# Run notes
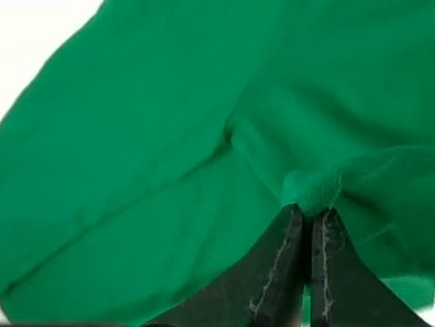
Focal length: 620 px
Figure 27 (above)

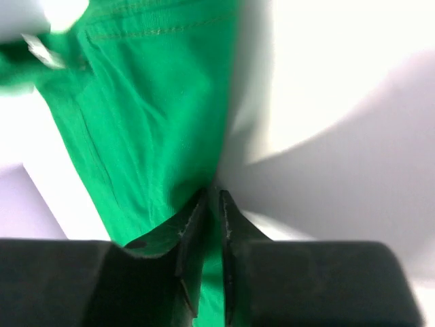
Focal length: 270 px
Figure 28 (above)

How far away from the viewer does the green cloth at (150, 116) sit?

14.7 centimetres

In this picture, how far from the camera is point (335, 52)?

7.5 centimetres

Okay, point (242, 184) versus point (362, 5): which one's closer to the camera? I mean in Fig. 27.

point (362, 5)

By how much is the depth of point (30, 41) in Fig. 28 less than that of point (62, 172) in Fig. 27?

29.4 centimetres

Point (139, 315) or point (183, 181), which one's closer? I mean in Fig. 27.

point (183, 181)

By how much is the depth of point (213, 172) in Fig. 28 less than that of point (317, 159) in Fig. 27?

17.4 centimetres

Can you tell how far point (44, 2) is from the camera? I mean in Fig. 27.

47.2 centimetres

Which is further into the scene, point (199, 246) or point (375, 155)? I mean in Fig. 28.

point (199, 246)

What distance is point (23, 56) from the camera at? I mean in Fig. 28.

22.0 centimetres

